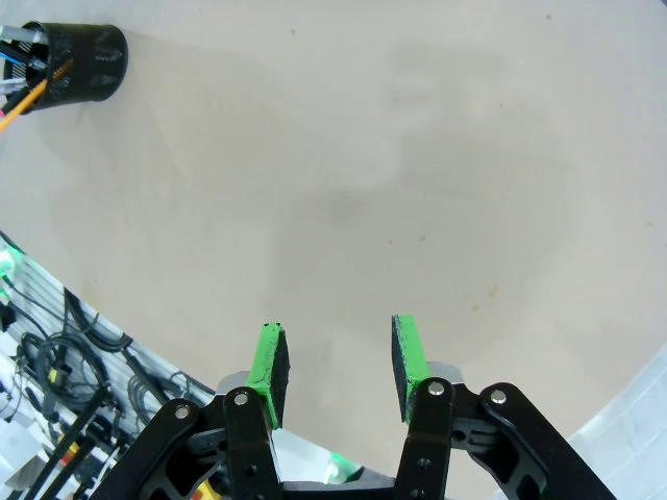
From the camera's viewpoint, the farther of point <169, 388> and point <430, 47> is point <169, 388>.
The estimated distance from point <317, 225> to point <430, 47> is 0.170 metres.
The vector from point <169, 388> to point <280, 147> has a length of 0.548 metres.
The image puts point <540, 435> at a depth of 0.076 metres.
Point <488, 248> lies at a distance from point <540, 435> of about 0.236 metres.
